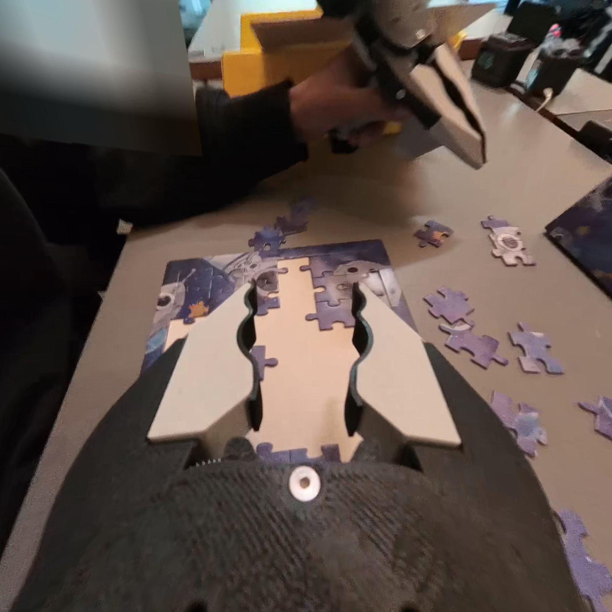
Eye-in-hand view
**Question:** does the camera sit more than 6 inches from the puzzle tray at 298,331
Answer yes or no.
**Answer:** Yes.

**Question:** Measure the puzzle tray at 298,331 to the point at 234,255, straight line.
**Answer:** 4.3 inches.

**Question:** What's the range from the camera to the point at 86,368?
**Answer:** 7.8 inches.

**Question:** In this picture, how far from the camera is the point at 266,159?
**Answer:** 10.9 inches.

